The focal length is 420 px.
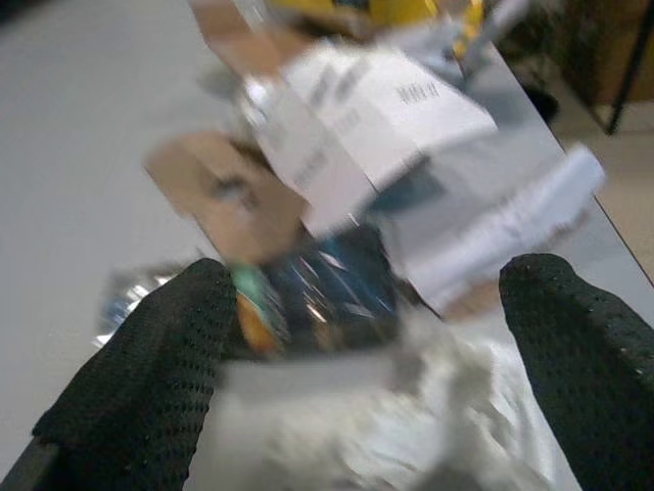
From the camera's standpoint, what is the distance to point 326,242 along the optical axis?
162 millimetres

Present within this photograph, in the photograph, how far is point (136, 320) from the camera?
0.071 metres

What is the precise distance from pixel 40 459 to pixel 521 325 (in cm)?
8.7

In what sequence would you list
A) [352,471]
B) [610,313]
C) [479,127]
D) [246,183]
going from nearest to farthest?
[610,313], [352,471], [479,127], [246,183]

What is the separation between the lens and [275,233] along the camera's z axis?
0.218 meters

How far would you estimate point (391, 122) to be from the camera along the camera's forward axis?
0.195 m

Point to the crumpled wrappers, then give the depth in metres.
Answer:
(337, 297), 0.151 metres

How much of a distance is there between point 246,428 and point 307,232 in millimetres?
91

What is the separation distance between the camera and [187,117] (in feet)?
1.075

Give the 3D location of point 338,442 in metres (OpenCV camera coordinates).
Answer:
(0.003, 0.068, 0.145)

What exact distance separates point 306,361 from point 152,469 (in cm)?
10.8

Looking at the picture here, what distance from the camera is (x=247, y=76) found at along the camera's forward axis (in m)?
0.305

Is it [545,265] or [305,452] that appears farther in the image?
[305,452]

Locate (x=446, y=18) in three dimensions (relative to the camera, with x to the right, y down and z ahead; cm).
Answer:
(8.0, -15.7, 28.5)

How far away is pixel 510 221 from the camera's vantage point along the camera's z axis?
0.616 ft

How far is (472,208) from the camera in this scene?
220 mm

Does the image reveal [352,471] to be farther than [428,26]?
No
